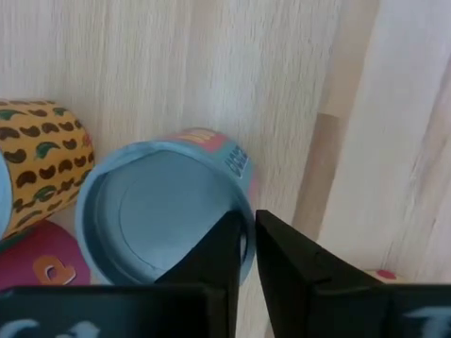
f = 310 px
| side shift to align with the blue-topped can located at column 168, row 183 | left 0.028 m |
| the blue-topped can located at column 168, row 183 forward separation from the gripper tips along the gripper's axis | 0.009 m |
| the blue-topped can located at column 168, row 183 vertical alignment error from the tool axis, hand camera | up 0.012 m |
